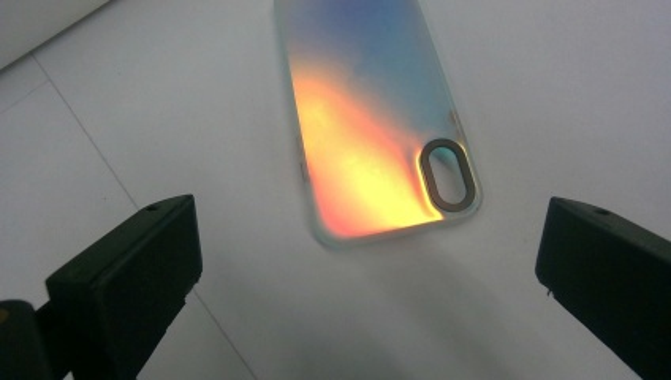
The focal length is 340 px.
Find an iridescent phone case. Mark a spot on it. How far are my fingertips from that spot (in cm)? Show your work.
Where the fingertips would meet: at (361, 216), depth ≈ 11.2 cm
Iridescent phone case: at (393, 179), depth ≈ 15.8 cm
Ahead = object depth − fingertip depth = 15.8 − 11.2 = 4.6 cm
Right of the fingertips ≈ 1.8 cm
Down from the fingertips ≈ -1.3 cm
Total distance = √(ahead² + right² + down²) = √(4.6² + 1.8² + (-1.3)²) = 5.1 cm
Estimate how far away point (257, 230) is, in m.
0.16
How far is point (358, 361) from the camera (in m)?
0.14
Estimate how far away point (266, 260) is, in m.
0.15
